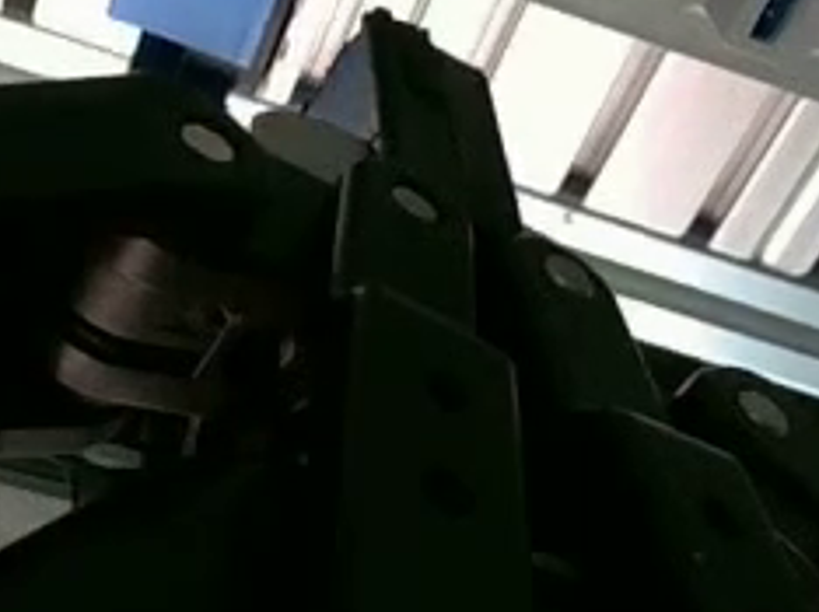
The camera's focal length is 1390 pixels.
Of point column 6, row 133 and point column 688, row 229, point column 6, row 133 is higher.
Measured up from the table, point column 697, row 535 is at 262 mm.
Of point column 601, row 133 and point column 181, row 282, point column 601, row 133 is lower.
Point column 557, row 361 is 239 mm above the table.
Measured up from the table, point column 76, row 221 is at 242 mm.
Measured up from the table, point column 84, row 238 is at 241 mm.
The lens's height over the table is 325 mm.
